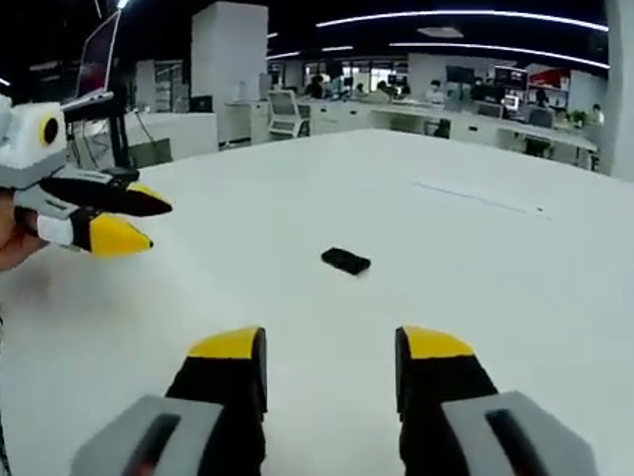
Query: What is the depth value of pixel column 567, row 219?
Result: 33.3 cm
Query: What is the depth value of the white bench at column 563, row 288?
Result: 20.7 cm
Query: What is the depth value of the small black buckle at column 343, row 260?
Result: 26.7 cm
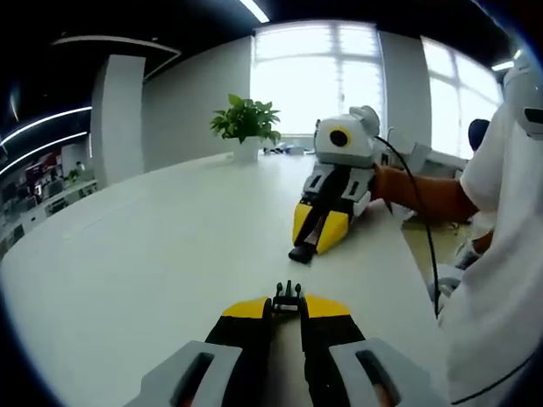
Query: What is the depth value of pixel column 139, row 124?
Result: 197.6 cm
Query: What is the depth value of the white table at column 149, row 246?
Result: 20.6 cm
Query: What is the depth value of pixel column 209, row 270?
Result: 16.7 cm
